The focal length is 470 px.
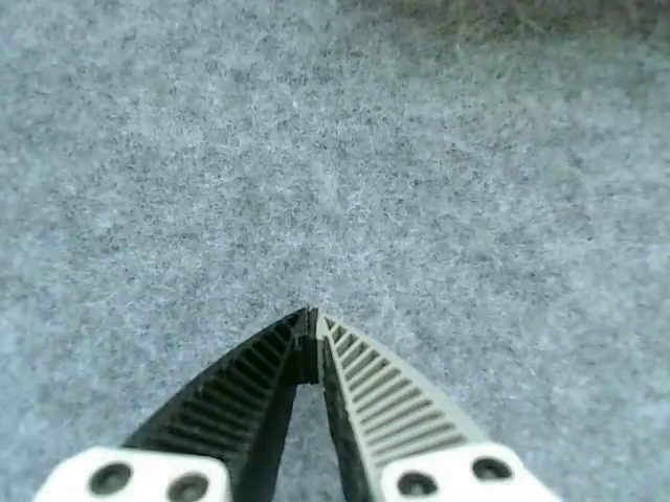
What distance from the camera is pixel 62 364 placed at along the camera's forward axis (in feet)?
0.412

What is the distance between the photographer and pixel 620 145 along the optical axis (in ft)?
0.406

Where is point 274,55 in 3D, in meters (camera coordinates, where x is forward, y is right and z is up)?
(0.127, -0.014, 0.050)

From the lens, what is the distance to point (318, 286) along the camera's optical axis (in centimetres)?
12.4

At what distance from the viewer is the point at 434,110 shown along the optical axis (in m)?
0.125

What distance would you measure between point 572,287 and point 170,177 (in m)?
0.109

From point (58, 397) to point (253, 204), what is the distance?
0.072m

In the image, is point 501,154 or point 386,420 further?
point 501,154

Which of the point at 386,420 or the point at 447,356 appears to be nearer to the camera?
the point at 386,420

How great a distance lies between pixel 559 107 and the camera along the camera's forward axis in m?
0.124

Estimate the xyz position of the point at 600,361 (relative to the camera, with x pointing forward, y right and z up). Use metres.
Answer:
(0.122, 0.070, -0.030)

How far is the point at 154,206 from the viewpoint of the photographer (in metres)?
0.127

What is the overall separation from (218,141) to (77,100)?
4.0 cm

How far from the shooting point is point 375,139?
4.94 inches

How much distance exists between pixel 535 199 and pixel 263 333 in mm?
77

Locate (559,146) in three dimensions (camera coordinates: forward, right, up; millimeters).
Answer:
(124, 61, 26)

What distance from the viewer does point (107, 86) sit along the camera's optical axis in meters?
0.129

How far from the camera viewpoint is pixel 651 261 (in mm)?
123

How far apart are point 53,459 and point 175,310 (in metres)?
0.050

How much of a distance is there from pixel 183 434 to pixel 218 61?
0.094m
